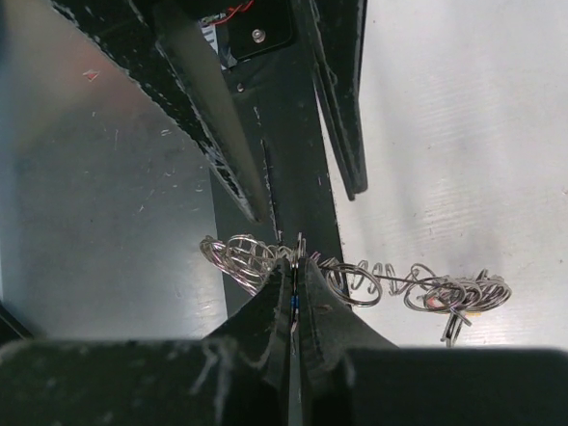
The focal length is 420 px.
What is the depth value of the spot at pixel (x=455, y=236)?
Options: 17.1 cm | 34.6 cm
34.6 cm
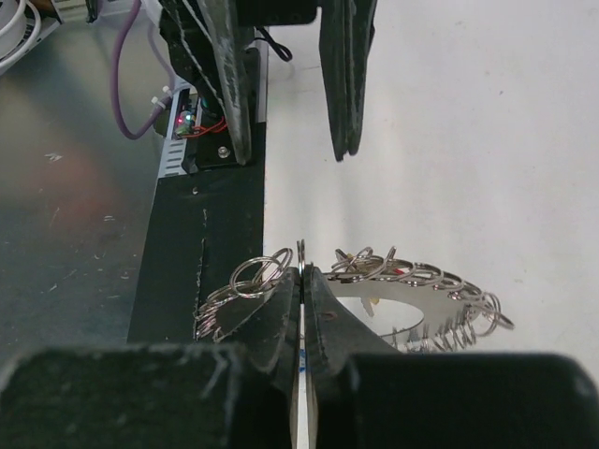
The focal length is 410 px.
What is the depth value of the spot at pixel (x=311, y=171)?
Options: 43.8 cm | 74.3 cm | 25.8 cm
43.8 cm
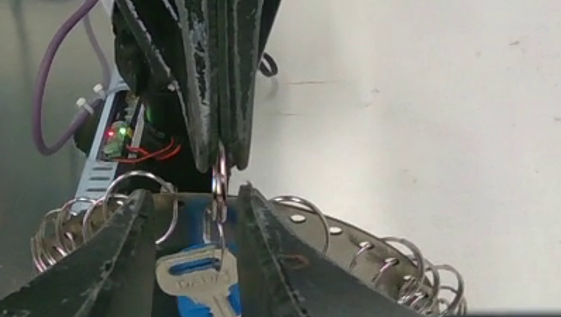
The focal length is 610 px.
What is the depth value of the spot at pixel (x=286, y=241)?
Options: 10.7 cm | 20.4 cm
10.7 cm
